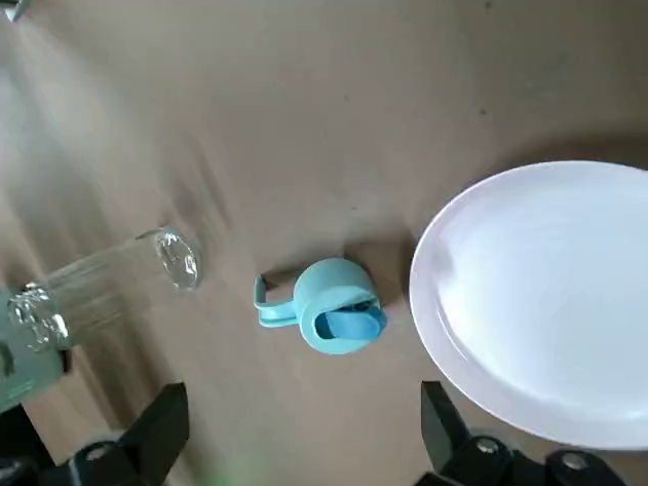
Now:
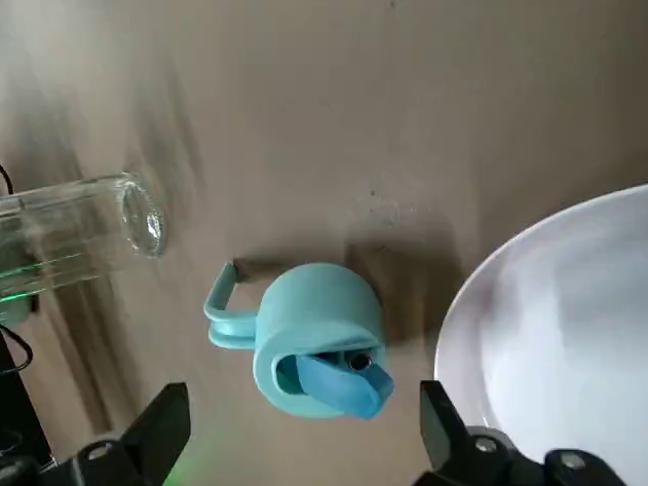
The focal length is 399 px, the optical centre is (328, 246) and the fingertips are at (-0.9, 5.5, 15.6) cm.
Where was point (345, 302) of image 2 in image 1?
[348, 276]
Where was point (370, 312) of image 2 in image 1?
[365, 281]
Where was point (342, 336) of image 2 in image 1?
[351, 296]
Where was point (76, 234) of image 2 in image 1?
[120, 287]
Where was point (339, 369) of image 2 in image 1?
[353, 313]
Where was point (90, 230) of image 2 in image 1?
[133, 280]
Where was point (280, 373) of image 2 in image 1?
[317, 328]
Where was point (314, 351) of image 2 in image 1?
[336, 308]
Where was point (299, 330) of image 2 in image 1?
[323, 298]
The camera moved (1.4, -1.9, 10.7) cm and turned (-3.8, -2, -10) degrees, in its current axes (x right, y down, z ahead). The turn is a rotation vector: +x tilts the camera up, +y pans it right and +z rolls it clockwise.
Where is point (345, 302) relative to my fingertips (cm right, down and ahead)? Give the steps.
Match in image 1: (348, 276)
Lens distortion: small
Without the rotation = (348, 276) rotated by (3.8, 2, 10) degrees = (359, 254)
Disparity in y = 254 - 302 = -48 px
Pixels from centre = 254 - 246 = 8 px
Depth = (focal length × move down - pixels from centre × move ahead) / disparity = (399 × (-1.9) - 8 × 10.7) / (-48) = (-758.1 - 85.6) / (-48) = -843.7 / (-48) = 17.6 cm
Right of the camera = (x - centre x) × depth / focal length = (345 - 328) × 17.6 / 399 = 0.7 cm
Down from the camera = (y - centre y) × depth / focal length = (302 - 246) × 17.6 / 399 = 2.5 cm
From the fingertips = (right, down, depth) - fingertips = (0.7, 2.5, 17.6) - (-0.9, 5.5, 15.6) = (1.6, -3.0, 2.0) cm
Between the fingers? no
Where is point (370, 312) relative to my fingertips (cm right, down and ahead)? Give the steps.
Match in image 1: (365, 281)
Lens distortion: small
Without the rotation = (365, 281) rotated by (3.8, 2, 10) degrees = (375, 262)
Disparity in y = 262 - 312 = -50 px
Pixels from centre = 262 - 246 = 16 px
Depth = (focal length × move down - pixels from centre × move ahead) / disparity = (399 × (-1.9) - 16 × 10.7) / (-50) = (-758.1 - 171.2) / (-50) = -929.3 / (-50) = 18.6 cm
Right of the camera = (x - centre x) × depth / focal length = (370 - 328) × 18.6 / 399 = 2.0 cm
Down from the camera = (y - centre y) × depth / focal length = (312 - 246) × 18.6 / 399 = 3.1 cm
From the fingertips = (right, down, depth) - fingertips = (2.0, 3.1, 18.6) - (-0.9, 5.5, 15.6) = (2.9, -2.4, 3.0) cm
Between the fingers? no
